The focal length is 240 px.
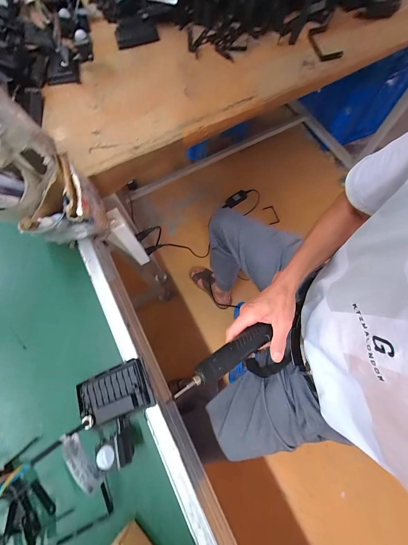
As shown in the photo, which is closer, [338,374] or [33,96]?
[338,374]

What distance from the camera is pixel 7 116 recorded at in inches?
11.11

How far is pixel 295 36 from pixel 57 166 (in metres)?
0.694

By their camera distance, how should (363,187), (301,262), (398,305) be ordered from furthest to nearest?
(301,262) > (363,187) > (398,305)

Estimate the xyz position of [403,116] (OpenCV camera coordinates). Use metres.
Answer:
(0.808, -0.629, 0.981)

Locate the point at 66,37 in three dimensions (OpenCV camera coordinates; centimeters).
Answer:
(-34.0, -57.9, 59.8)

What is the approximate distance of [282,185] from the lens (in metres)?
1.716

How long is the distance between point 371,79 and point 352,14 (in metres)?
0.657

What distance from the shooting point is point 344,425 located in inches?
14.43

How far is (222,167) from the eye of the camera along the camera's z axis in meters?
1.425

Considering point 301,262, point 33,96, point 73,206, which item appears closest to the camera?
point 73,206

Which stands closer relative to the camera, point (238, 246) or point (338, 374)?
point (338, 374)

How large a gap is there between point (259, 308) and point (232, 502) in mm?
971

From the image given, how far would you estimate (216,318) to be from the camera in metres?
1.202

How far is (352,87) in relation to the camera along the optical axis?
3.702ft

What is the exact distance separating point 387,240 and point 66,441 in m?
0.463

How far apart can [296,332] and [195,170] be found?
1147 mm

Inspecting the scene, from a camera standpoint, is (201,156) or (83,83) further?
(201,156)

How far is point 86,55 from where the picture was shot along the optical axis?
555 mm

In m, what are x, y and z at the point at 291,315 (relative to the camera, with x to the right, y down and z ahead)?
(0.139, 0.068, 0.382)

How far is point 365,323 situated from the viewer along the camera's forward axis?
0.963 ft

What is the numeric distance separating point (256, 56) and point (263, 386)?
2.567 feet

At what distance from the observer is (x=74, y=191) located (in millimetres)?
377
